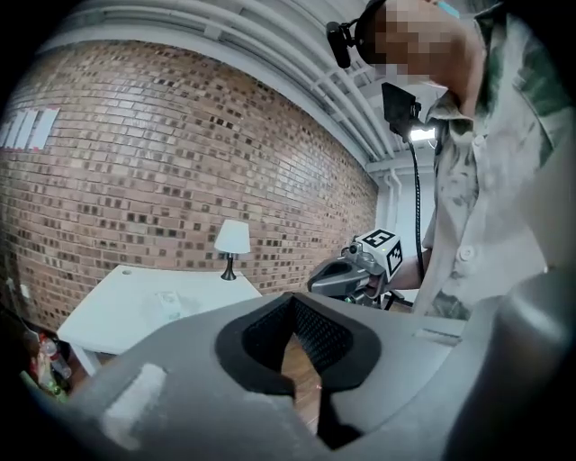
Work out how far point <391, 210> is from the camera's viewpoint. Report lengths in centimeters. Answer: Roughly 222.7 cm from the viewpoint.
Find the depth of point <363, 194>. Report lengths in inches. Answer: About 84.0 in.
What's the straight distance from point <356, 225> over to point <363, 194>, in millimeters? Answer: Approximately 566 mm.
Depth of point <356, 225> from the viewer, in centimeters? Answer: 205.2 cm.
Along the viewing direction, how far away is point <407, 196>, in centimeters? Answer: Depth: 204.4 cm.
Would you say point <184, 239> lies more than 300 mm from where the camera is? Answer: Yes
